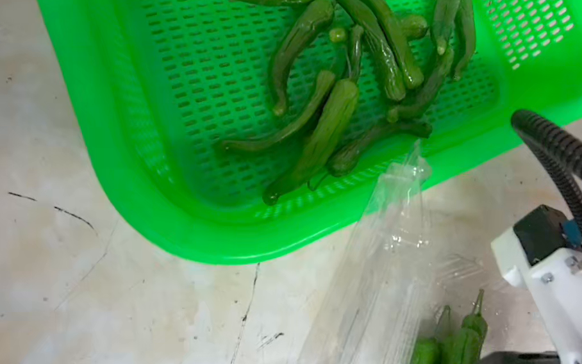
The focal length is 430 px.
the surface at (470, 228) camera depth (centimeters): 35.4
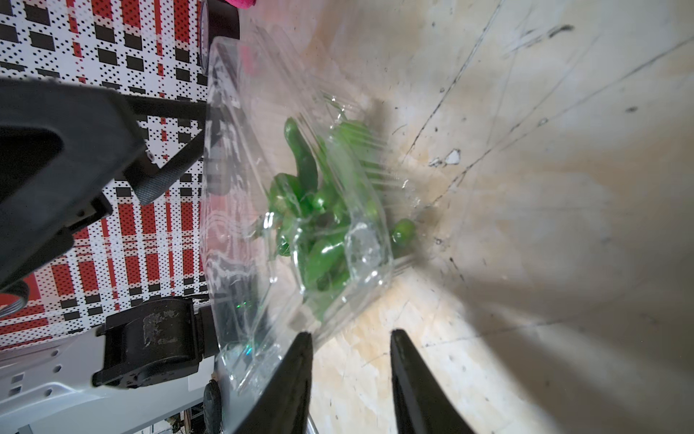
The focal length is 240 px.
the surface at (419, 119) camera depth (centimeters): 12.1
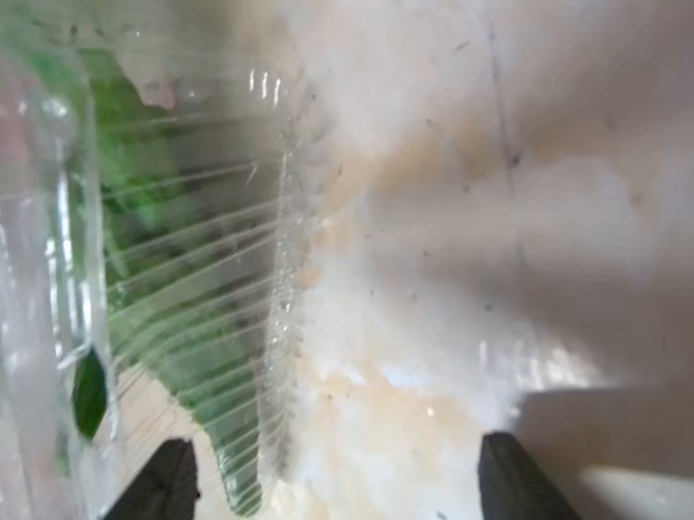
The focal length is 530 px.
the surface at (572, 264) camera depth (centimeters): 8.8
